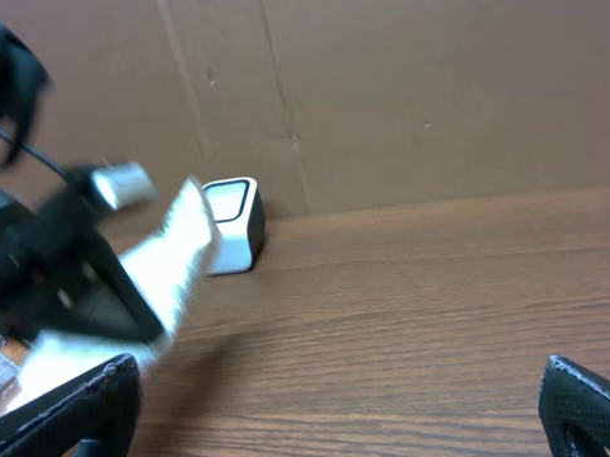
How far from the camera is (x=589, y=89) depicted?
1.597 ft

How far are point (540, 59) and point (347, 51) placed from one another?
243mm

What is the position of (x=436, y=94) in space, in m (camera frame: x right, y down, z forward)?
(0.176, -0.179, 0.536)

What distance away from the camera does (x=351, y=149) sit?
598 mm

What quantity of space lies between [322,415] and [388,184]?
38.1 cm

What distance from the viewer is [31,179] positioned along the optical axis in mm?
760

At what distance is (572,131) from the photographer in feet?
1.684

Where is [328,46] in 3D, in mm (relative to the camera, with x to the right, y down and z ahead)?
(32, -241, 542)

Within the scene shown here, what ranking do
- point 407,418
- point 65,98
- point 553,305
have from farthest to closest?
point 65,98
point 553,305
point 407,418

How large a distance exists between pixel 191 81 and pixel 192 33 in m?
0.065

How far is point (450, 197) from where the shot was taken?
1.949ft

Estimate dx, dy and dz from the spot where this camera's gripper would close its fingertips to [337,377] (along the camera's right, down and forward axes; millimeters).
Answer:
(20, 88, 244)

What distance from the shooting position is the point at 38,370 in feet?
0.825

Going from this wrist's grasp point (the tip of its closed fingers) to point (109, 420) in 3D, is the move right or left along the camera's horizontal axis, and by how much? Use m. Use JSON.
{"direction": "left", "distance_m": 0.047}

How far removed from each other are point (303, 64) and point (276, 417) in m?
0.441

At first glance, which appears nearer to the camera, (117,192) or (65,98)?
(117,192)

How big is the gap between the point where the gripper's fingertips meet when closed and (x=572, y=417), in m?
0.049

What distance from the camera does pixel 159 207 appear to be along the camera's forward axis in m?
0.723

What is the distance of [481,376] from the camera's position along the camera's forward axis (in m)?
0.304

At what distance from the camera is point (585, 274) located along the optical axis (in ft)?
1.235

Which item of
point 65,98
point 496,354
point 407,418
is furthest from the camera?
point 65,98

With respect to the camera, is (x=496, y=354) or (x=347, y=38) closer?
(x=496, y=354)

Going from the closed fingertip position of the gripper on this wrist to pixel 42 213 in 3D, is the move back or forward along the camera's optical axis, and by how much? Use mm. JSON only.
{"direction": "forward", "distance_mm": 135}

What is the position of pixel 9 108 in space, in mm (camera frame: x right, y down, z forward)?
(-167, -68, 247)

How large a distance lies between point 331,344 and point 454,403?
4.83 inches

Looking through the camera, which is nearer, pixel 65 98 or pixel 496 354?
pixel 496 354

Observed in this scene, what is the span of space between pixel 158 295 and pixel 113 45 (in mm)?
476
